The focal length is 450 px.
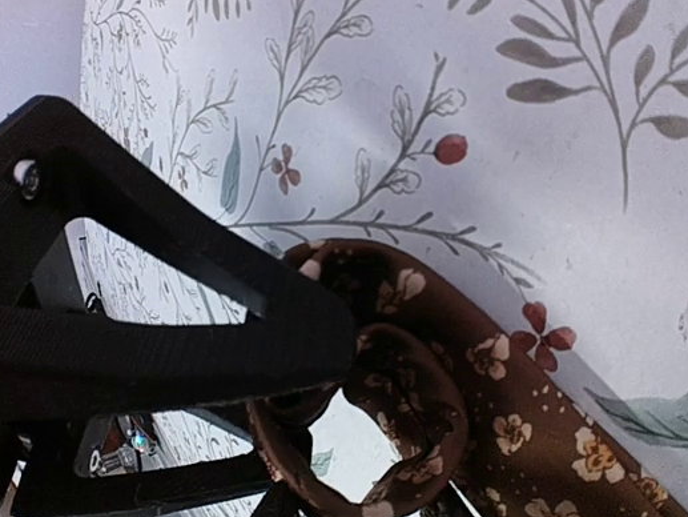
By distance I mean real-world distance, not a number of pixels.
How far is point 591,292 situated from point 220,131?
5.26 inches

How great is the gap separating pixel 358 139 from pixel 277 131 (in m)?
0.035

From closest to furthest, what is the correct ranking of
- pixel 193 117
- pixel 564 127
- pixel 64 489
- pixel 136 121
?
1. pixel 564 127
2. pixel 64 489
3. pixel 193 117
4. pixel 136 121

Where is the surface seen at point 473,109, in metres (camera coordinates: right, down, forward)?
(0.023, -0.027, 0.077)

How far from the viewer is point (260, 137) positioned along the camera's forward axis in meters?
0.136

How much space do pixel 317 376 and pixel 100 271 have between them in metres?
0.478

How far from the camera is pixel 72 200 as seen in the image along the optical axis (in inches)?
3.11

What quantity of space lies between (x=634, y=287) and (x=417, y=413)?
5.3 cm

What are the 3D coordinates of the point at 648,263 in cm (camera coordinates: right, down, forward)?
(4.6, 0.1, 5.8)

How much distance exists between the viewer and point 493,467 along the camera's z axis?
0.080 metres

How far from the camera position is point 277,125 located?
126mm

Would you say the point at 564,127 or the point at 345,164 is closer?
the point at 564,127

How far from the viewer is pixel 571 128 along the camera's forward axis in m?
0.063

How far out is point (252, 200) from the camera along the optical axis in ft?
0.480

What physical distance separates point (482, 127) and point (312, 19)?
5.8cm

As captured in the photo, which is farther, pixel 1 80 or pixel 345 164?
pixel 1 80

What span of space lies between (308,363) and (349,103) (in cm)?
6.2

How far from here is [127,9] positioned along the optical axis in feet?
0.784

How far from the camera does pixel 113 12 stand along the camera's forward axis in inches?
10.54

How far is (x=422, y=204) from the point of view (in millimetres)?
91

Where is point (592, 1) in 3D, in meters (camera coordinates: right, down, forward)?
(0.038, -0.039, 0.055)

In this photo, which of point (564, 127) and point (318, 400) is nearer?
point (564, 127)

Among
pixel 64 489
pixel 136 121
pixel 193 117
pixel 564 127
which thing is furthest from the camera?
pixel 136 121
